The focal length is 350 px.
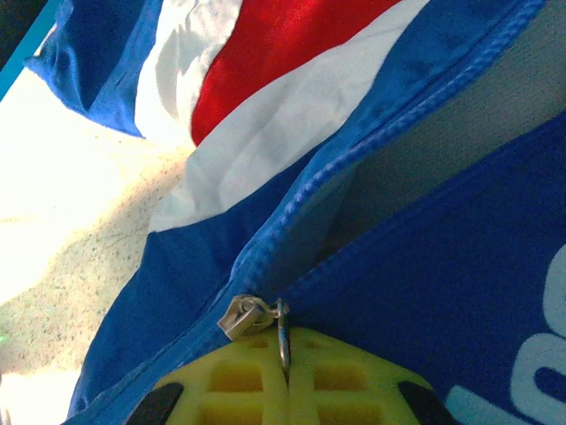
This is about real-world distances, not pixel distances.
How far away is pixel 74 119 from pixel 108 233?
136 mm

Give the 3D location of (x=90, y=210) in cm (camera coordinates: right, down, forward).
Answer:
(-17.1, -0.5, 30.5)

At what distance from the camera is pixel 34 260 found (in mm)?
329

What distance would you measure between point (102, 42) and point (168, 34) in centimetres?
9.4

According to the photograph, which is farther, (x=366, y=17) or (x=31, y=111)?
(x=31, y=111)

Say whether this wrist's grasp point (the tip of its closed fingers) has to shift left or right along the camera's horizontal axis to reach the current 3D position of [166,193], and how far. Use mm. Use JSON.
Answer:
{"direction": "left", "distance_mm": 92}

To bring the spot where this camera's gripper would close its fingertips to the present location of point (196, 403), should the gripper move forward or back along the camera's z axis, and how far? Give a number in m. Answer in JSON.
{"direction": "back", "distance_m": 0.035}

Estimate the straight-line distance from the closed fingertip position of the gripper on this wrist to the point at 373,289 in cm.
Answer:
3.2

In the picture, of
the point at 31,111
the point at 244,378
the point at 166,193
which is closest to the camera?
the point at 244,378

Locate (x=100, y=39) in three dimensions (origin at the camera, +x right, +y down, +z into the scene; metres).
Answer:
(-0.160, -0.154, 0.298)

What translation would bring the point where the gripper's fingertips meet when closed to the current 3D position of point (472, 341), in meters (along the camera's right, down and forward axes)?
(0.055, 0.003, 0.010)

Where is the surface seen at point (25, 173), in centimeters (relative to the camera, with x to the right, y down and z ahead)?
(-27.8, -4.6, 36.7)

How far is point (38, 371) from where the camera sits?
0.297 meters

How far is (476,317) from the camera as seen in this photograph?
10.5 cm

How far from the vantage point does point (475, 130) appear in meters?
0.130

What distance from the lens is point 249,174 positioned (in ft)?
0.620

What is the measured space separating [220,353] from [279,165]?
12.5 cm

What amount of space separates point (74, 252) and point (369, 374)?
0.312 metres

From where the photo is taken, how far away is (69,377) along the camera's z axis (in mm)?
278

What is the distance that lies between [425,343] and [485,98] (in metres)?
0.093

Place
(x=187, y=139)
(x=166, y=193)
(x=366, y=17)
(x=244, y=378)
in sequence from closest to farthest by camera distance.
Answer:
1. (x=244, y=378)
2. (x=366, y=17)
3. (x=187, y=139)
4. (x=166, y=193)

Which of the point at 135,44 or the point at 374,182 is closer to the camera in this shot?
the point at 374,182

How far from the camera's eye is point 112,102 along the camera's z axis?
0.277m

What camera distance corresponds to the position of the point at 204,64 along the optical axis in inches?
8.93

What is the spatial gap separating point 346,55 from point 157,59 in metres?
0.140

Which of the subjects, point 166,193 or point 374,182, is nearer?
point 374,182

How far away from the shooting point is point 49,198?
1.106ft
